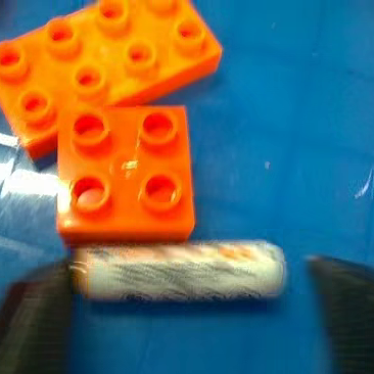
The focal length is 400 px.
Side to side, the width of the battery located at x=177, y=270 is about 13 millimetres.
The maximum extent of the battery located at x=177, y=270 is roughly 49 millimetres.
